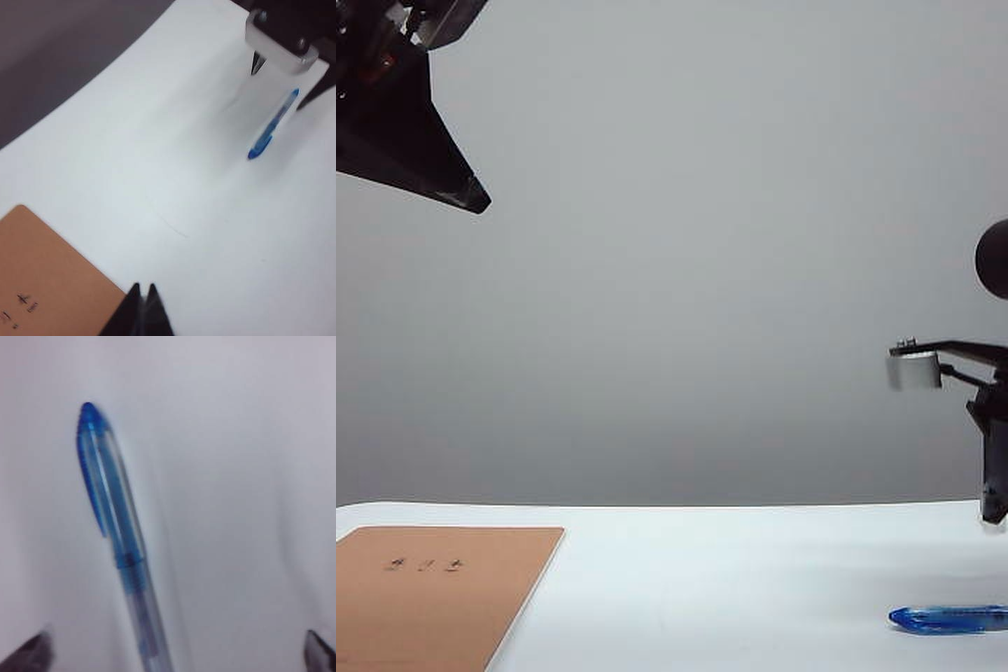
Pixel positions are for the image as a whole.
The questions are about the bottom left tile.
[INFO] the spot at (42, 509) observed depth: 160 mm
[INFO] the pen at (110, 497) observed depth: 150 mm
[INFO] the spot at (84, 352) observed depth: 149 mm
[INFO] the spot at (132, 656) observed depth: 162 mm
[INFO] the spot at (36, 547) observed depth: 162 mm
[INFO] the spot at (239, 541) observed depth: 148 mm
